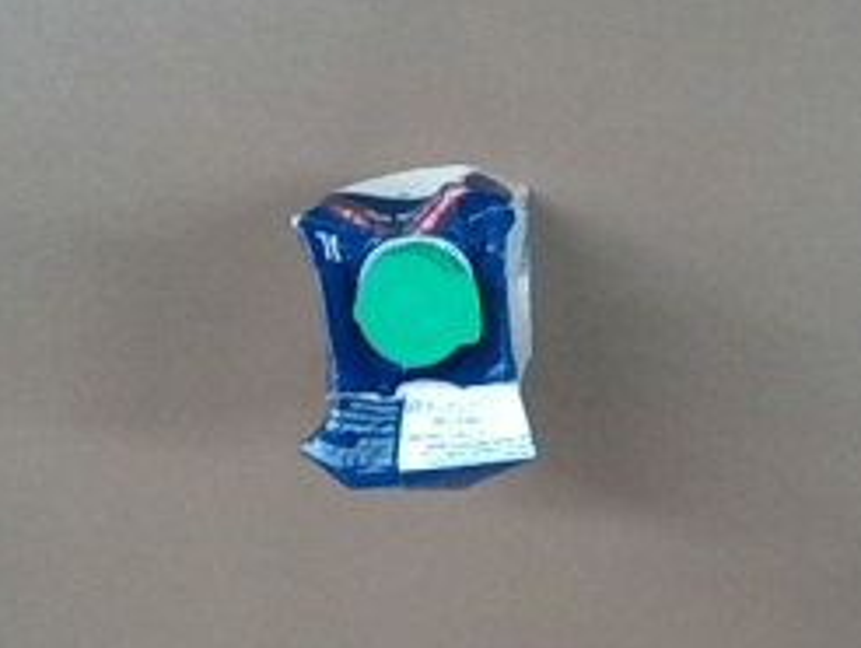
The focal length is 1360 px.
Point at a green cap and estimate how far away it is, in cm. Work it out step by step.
Location: (414, 288)
Edge pixels: (388, 242), (446, 358)
Size in pixels = √((446 − 388)² + (358 − 242)²) = 130 px
True size ≈ 3.4 cm
Distance = focal length × true size ÷ size in pixels = 1360 × 3.4 ÷ 130 = 35.6 cm
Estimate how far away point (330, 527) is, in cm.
57.2
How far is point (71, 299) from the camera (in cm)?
55.8
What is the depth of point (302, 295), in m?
0.555
